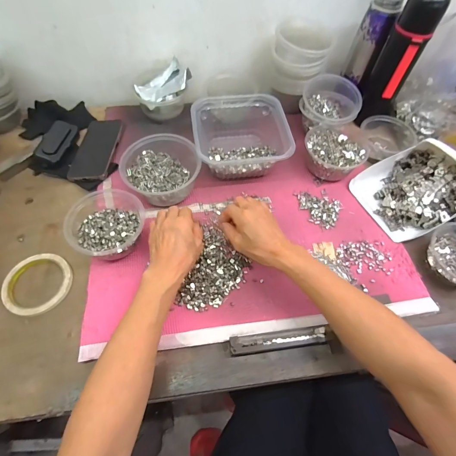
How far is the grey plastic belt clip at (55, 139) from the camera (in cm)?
57.5
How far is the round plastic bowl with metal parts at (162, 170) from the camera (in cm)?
52.0
